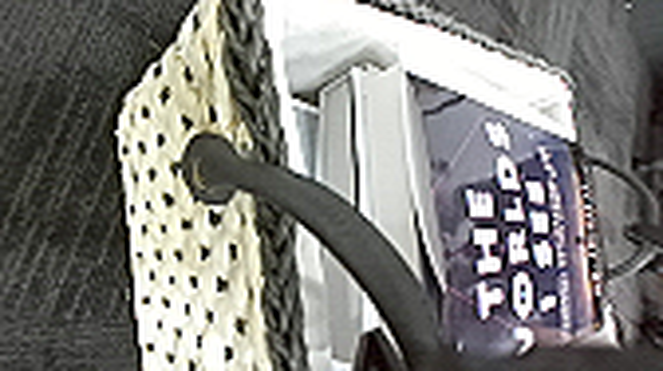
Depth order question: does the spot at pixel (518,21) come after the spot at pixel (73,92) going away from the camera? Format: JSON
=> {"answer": true}
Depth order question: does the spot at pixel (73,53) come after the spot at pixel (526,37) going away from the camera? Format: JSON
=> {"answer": false}
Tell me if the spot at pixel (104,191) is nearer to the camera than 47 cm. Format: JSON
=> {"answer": true}
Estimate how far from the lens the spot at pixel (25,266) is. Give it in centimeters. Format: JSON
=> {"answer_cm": 22.3}
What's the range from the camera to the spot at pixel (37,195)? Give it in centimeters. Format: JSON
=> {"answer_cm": 22.7}
